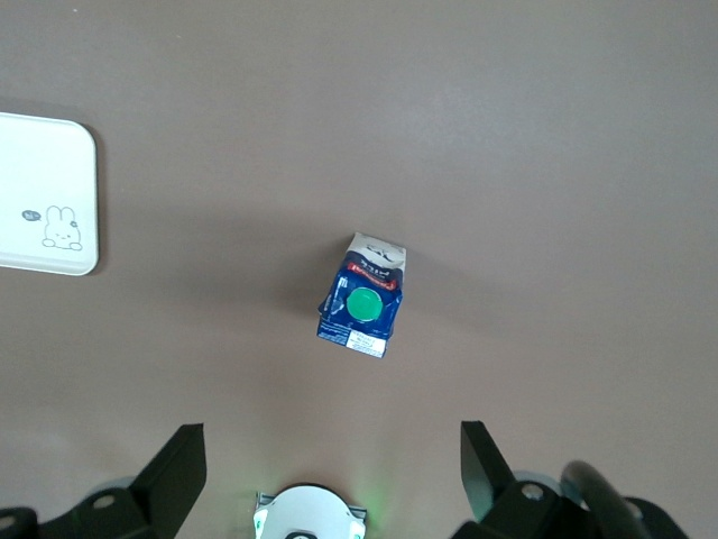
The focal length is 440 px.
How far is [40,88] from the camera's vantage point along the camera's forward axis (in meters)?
0.591

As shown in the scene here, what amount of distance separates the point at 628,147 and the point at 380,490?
0.639 m

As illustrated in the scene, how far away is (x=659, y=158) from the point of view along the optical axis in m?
0.571

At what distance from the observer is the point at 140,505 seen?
10.9 cm

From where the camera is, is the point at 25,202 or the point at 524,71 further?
the point at 25,202

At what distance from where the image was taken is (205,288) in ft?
2.134

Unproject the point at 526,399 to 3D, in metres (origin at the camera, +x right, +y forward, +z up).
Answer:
(0.255, 0.668, -0.198)

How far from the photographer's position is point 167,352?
681 millimetres

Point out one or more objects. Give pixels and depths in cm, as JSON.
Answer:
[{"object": "milk", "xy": [361, 302], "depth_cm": 42.7}]

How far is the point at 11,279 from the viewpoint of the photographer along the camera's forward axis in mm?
664

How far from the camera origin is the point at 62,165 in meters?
0.609

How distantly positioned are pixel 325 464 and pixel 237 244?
389 millimetres

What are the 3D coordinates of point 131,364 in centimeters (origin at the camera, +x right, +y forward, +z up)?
(-36.8, 69.0, -14.9)

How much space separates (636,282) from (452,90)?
37.5cm

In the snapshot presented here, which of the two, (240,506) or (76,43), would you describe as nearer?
(76,43)

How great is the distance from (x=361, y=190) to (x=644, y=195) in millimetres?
384

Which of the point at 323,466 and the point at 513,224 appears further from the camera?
the point at 323,466

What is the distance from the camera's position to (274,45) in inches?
22.12
